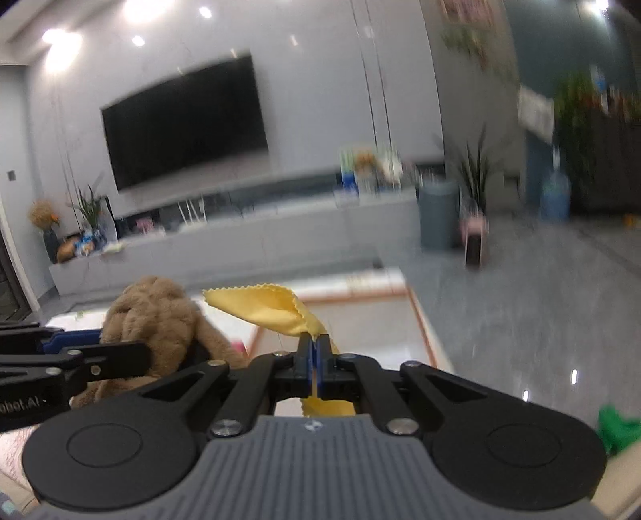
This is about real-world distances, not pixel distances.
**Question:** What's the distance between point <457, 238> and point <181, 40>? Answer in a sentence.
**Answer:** The direct distance between point <457, 238> and point <181, 40> works out to 7.2 feet.

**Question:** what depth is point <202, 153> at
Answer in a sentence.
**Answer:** The estimated depth of point <202, 153> from the camera is 5.6 feet.

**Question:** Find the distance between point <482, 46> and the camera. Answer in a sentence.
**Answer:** Point <482, 46> sits 4.6 feet from the camera.

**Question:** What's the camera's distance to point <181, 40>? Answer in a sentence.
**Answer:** Relative to the camera, point <181, 40> sits at a depth of 4.6 feet.

